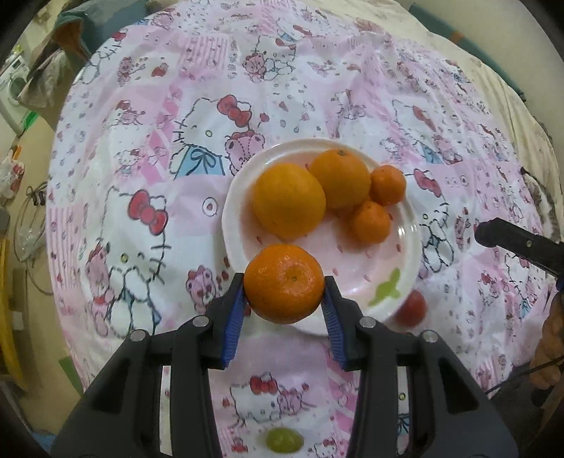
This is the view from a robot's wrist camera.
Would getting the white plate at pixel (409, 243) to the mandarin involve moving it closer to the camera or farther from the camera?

Closer

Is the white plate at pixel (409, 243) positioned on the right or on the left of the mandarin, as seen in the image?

Right

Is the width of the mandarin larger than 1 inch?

Yep

